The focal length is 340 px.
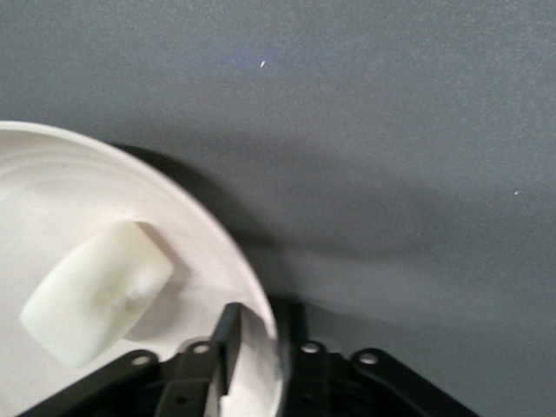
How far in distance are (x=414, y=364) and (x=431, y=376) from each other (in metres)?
0.011

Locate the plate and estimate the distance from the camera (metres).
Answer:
(104, 191), 0.144 metres

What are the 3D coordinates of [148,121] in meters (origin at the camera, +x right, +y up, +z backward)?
(-0.057, 0.038, -0.144)

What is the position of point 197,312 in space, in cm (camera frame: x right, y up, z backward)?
(-4.0, -5.0, -16.3)

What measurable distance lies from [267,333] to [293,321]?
0.012 m

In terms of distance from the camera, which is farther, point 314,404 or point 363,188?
point 363,188

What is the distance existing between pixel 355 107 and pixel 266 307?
3.31 inches

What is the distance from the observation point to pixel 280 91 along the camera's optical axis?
0.435ft

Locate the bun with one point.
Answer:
(91, 291)

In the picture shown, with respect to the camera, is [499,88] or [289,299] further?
[289,299]

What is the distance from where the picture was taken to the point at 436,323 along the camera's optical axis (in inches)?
6.15

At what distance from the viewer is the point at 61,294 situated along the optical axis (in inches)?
5.17

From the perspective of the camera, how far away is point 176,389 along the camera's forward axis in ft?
0.302

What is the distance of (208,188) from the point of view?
0.150 meters

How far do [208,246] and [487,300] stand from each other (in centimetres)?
12.6

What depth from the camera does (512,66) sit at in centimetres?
11.9

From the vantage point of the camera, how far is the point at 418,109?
0.128 metres

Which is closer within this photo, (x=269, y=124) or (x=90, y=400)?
(x=90, y=400)

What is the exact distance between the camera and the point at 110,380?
0.335ft
